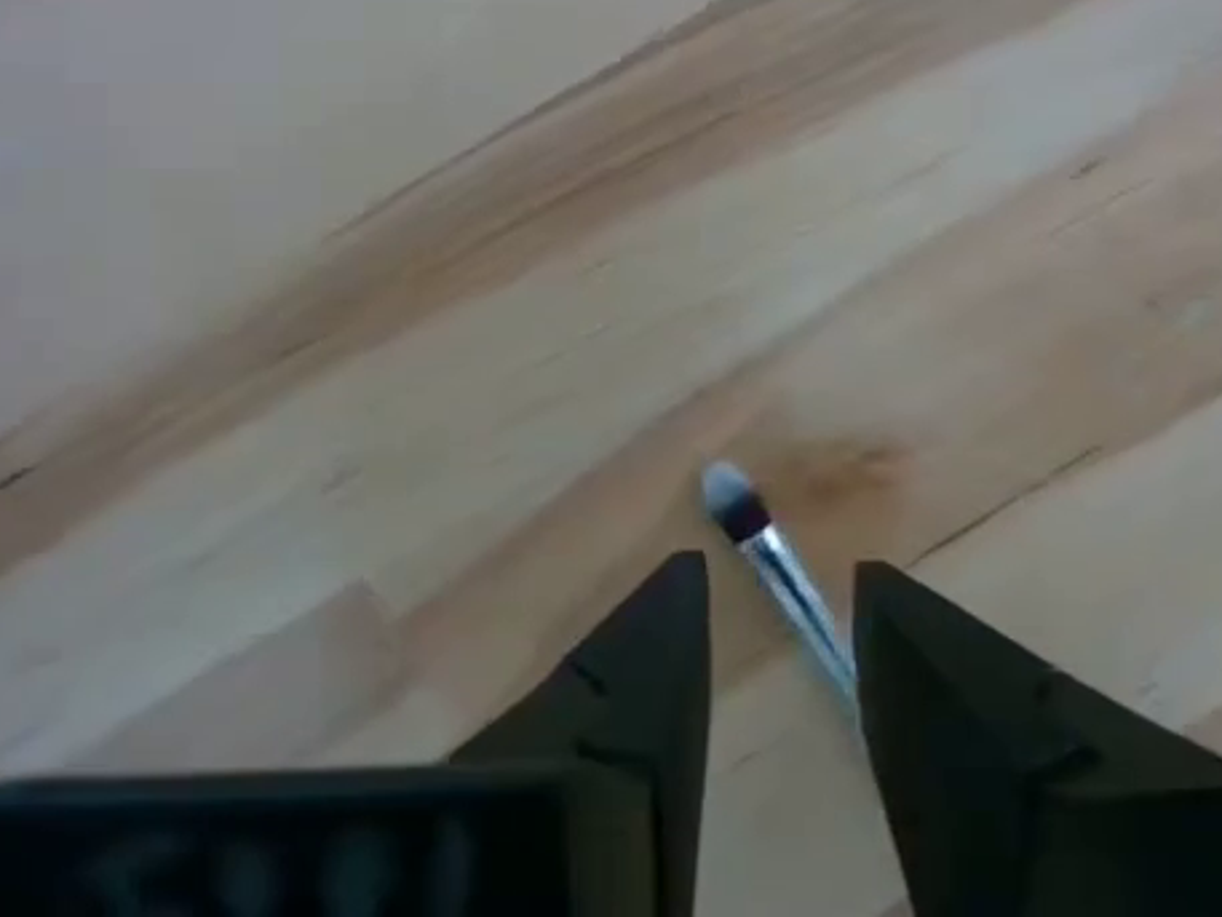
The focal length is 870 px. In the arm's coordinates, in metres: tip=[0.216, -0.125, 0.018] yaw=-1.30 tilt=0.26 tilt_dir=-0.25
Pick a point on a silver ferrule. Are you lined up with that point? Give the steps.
Silver ferrule: pixel (768, 552)
Spot straight below the gripper: (762, 553)
Error right in the image ≈ 0.001 m
Error up in the image ≈ 0.000 m
Image right, in the arm's axes = (cos(yaw), sin(yaw)) = (cos(-1.30), sin(-1.30)) = (0.267, -0.964)
Image up, in the arm's axes = (-sin(yaw), cos(yaw)) = (0.964, 0.267)
Move = error right * image right + error up * image up = 0.001 * (0.267, -0.964) + 0.000 * (0.964, 0.267) = (0.000, -0.001) m
Target = tip + move = (0.216, -0.125) + (0.000, -0.001) = (0.216, -0.126) m
Length of the move = sqrt(0.000^2 + (-0.001)^2) = 0.001 m
Lined up (within 0.02 m)? 0.001 < 0.02, so yes
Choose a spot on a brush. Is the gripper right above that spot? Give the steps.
Brush: pixel (734, 501)
Spot straight below the gripper: (762, 553)
Error right in the image ≈ -0.004 m
Error up in the image ≈ 0.007 m
Image right, in the arm's axes = (cos(yaw), sin(yaw)) = (cos(-1.30), sin(-1.30)) = (0.267, -0.964)
Image up, in the arm's axes = (-sin(yaw), cos(yaw)) = (0.964, 0.267)
Move = error right * image right + error up * image up = -0.004 * (0.267, -0.964) + 0.007 * (0.964, 0.267) = (0.006, 0.006) m
Target = tip + move = (0.216, -0.125) + (0.006, 0.006) = (0.222, -0.119) m
Length of the move = sqrt(0.006^2 + 0.006^2) = 0.008 m
Lined up (within 0.02 m)? 0.008 < 0.02, so yes
